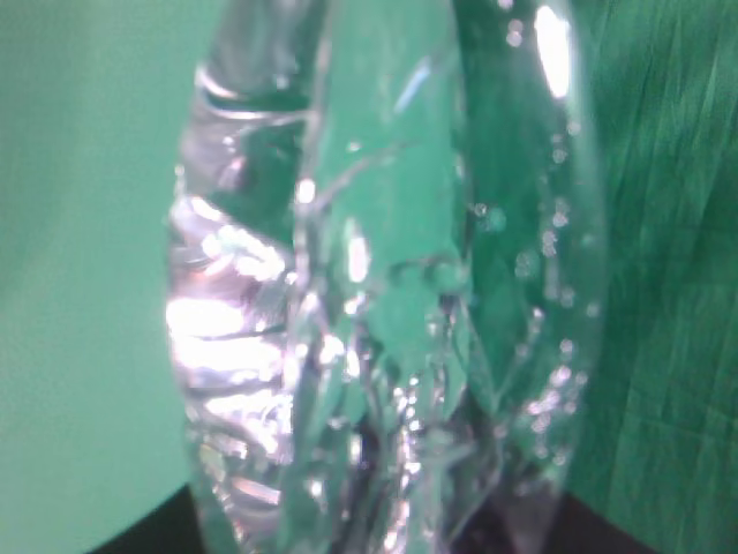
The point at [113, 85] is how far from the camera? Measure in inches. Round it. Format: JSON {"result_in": 10}
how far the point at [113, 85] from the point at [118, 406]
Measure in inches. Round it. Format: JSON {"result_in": 6}
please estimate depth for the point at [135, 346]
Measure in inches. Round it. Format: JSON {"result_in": 11}
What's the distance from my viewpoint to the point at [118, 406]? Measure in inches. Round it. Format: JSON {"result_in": 11}
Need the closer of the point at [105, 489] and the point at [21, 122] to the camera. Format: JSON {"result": "point at [21, 122]"}
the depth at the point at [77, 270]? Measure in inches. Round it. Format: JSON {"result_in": 10}
